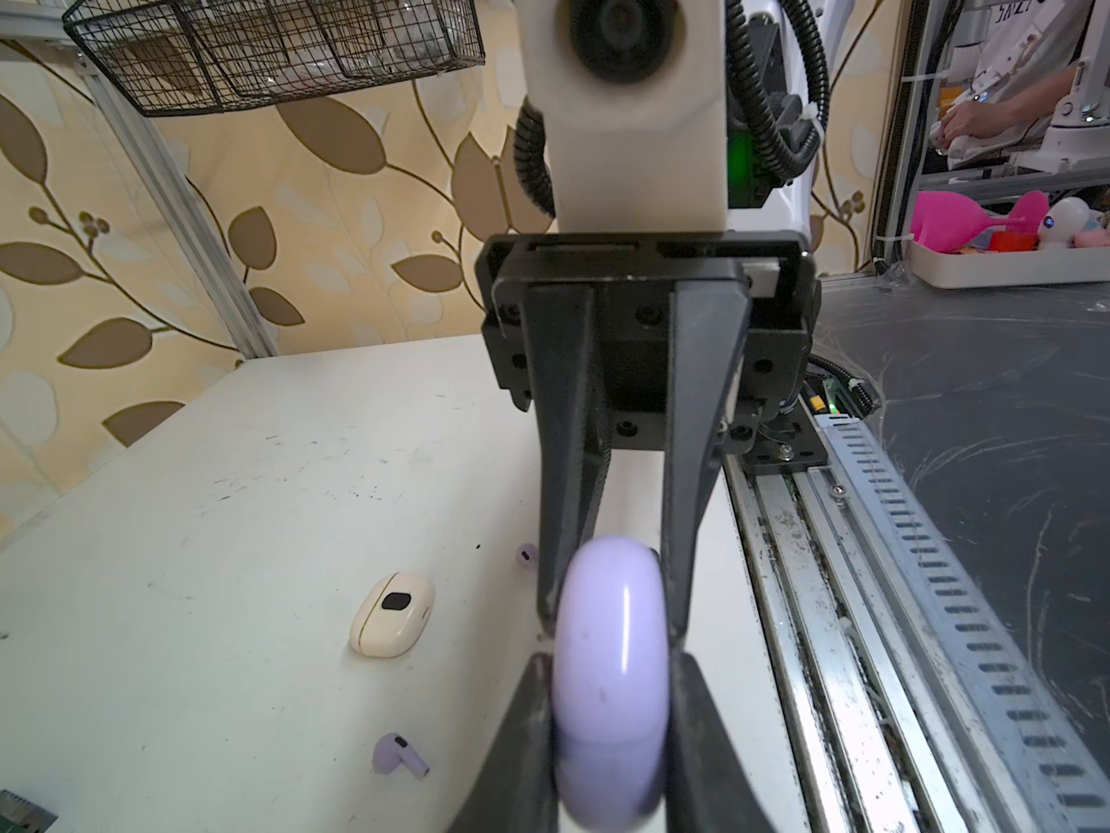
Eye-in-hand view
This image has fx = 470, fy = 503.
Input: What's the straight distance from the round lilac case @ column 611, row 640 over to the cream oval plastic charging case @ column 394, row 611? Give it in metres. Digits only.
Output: 0.27
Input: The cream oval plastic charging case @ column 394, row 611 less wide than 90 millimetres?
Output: yes
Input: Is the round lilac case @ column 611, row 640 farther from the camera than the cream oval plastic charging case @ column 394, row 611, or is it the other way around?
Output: cream oval plastic charging case
